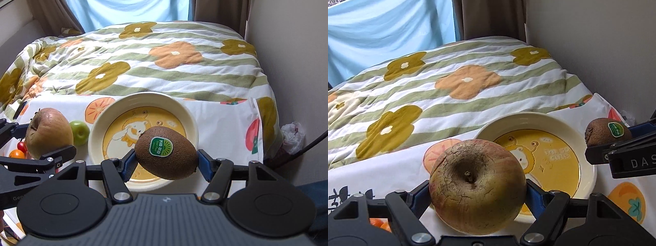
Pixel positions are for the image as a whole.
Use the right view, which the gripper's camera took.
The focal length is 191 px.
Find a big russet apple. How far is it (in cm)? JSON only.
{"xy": [478, 186], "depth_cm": 11.4}
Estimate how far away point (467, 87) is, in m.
0.80
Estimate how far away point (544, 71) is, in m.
0.79
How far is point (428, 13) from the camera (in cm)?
120.7
